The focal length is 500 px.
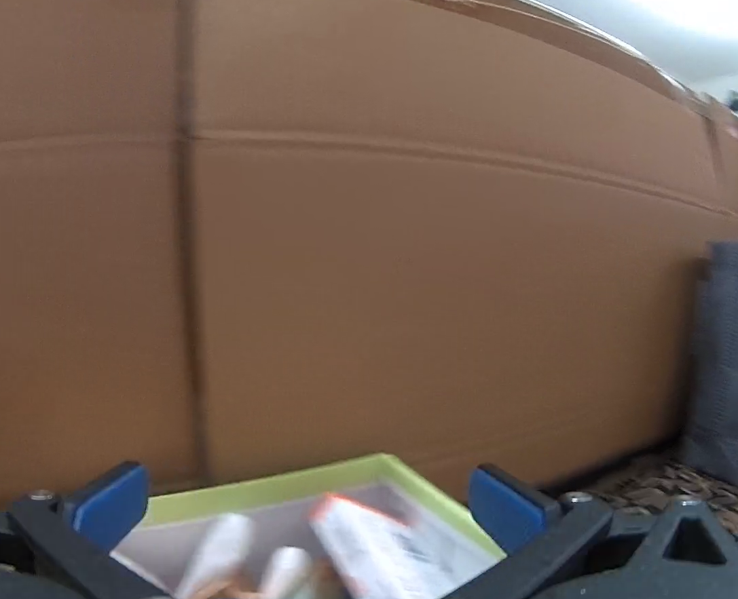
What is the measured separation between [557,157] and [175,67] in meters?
0.30

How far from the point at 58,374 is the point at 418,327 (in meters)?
0.23

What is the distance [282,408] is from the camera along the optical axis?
0.30 meters

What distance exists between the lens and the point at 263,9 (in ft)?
0.94

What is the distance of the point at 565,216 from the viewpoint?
1.291 feet

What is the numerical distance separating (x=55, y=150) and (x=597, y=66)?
0.46 meters

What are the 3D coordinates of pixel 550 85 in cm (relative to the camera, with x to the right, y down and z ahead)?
(16.1, -18.6, 38.9)

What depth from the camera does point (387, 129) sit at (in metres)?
0.33

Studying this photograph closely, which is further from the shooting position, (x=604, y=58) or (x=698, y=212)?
(x=698, y=212)

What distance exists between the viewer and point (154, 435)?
0.27 m

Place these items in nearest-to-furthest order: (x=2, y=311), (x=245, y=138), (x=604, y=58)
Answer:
1. (x=2, y=311)
2. (x=245, y=138)
3. (x=604, y=58)

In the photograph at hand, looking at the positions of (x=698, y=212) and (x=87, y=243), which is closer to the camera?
(x=87, y=243)

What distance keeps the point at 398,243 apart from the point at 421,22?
173 mm

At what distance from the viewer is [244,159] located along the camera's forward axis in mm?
285

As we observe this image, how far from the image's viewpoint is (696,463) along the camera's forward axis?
1.335 feet

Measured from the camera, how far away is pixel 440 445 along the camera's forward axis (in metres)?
0.35

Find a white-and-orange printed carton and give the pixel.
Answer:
(385, 547)

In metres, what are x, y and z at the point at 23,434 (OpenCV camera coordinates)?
(-0.196, 0.075, 0.231)
